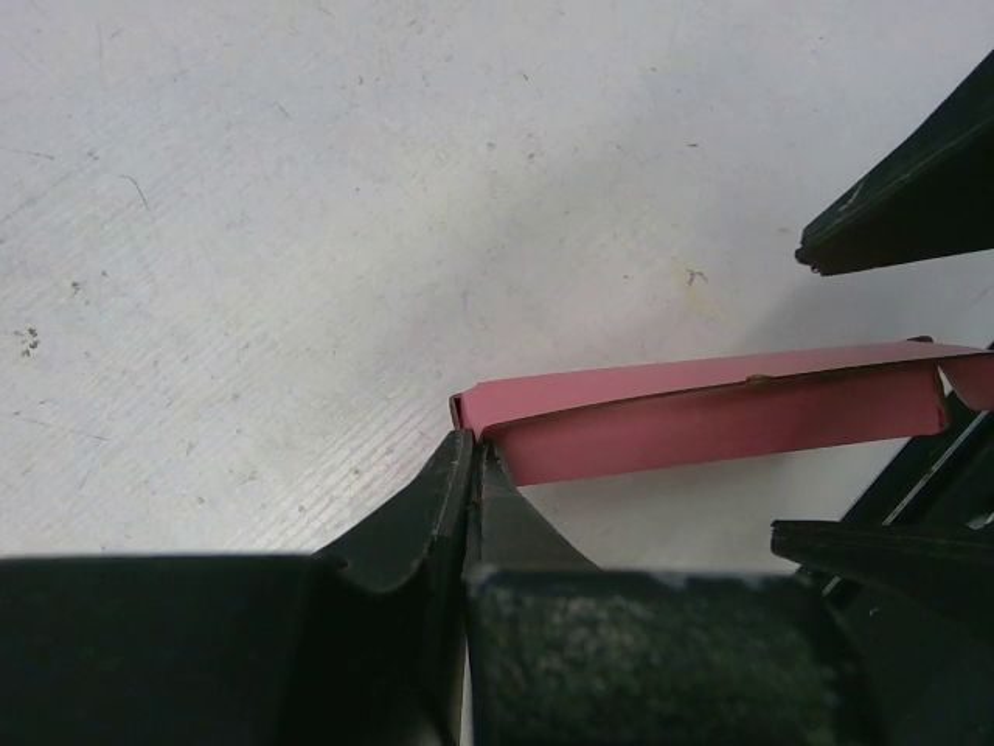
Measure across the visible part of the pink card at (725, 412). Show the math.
Actual span ≈ 2.5 cm
Opposite edges: (720, 360), (730, 457)
Apparent span = sqrt((730 - 720)^2 + (457 - 360)^2) = 98 px
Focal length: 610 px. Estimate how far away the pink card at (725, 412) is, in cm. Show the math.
Distance from the camera = focal length * actual span / apparent span = 610 * 2.5 / 98 = 15.6 cm
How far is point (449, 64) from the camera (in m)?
0.266
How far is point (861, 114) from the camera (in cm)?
27.0
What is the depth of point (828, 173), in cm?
26.3
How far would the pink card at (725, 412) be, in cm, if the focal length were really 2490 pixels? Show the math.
Distance from the camera = focal length * actual span / apparent span = 2490 * 2.5 / 98 = 63.5 cm
